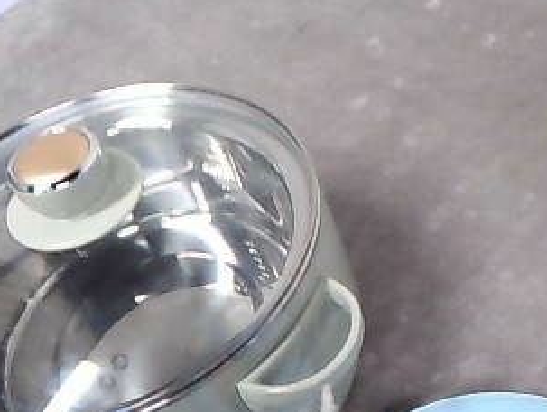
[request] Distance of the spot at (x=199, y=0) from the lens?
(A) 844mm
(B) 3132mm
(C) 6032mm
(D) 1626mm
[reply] A
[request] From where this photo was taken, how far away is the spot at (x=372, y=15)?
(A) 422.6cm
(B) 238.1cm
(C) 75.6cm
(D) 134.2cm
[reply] C
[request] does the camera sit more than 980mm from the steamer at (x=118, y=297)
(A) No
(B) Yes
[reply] A
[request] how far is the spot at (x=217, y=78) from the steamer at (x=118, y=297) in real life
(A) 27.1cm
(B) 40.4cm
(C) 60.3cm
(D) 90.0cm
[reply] A
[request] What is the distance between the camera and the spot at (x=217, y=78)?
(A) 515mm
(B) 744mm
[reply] B
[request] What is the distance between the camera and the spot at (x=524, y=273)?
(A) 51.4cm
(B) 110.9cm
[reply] A
